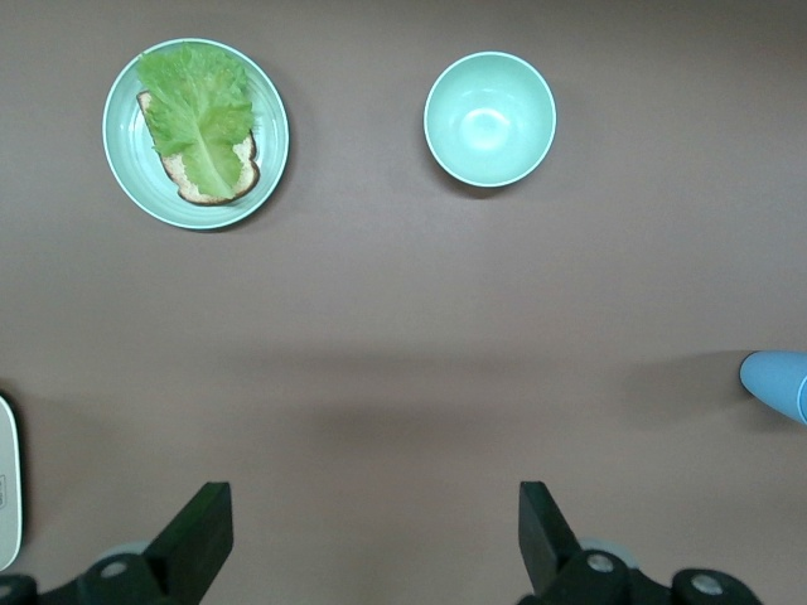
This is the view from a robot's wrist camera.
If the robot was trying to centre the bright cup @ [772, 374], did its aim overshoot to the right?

No.

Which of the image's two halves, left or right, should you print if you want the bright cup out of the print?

Left.

